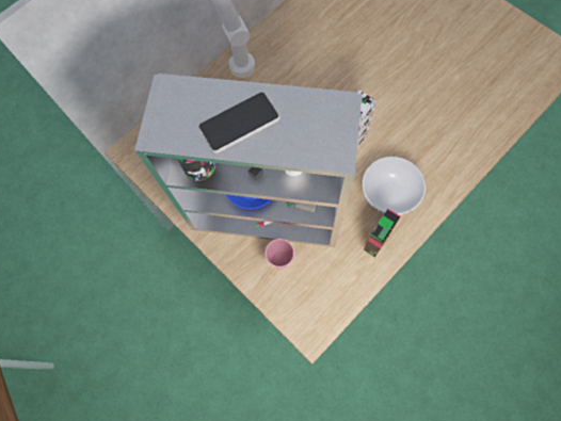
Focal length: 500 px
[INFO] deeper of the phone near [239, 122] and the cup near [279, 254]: the cup
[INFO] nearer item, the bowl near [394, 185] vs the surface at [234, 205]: the surface at [234, 205]
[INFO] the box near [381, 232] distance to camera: 4.1 feet
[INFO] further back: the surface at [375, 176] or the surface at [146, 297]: the surface at [146, 297]
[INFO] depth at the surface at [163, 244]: 7.6 feet
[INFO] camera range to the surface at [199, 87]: 3.2 feet
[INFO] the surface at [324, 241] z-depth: 4.6 feet
